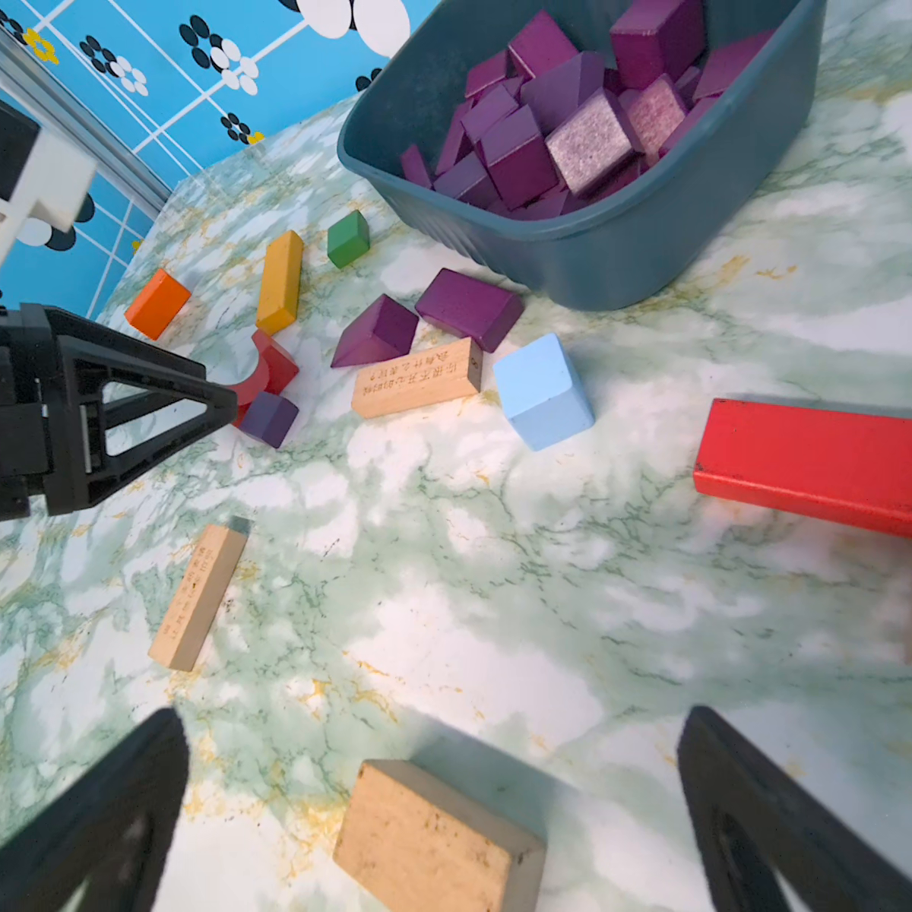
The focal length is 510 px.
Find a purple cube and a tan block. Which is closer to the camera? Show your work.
Purple cube: pixel (645, 55), depth: about 24.9 cm
Tan block: pixel (427, 850), depth: about 15.1 cm
Compare the depths: 15.1 < 24.9
Closer to the camera: tan block
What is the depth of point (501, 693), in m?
0.189
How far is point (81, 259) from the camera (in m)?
0.684
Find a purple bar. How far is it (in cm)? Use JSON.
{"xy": [539, 49], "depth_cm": 30.4}
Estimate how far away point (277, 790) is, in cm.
21.9
